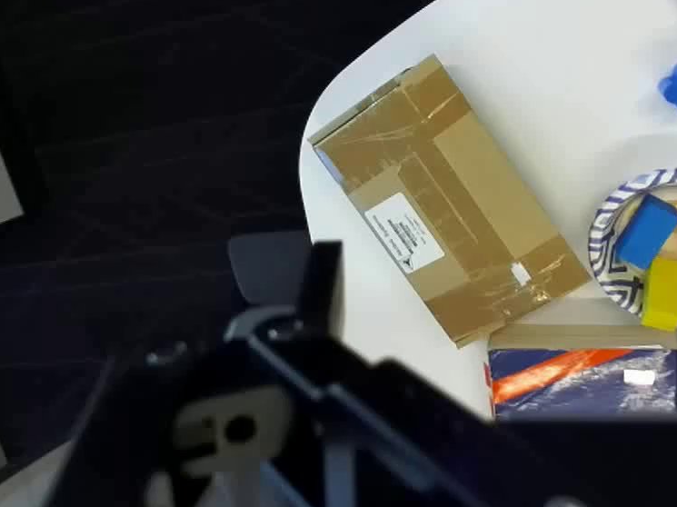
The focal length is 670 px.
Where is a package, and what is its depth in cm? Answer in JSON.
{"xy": [416, 164], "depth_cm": 62.1}
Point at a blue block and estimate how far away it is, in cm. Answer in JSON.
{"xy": [651, 225], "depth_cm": 60.0}
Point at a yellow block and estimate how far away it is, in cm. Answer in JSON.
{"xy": [663, 304], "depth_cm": 60.2}
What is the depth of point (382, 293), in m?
0.742
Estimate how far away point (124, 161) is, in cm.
173.7
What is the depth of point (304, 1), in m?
1.474
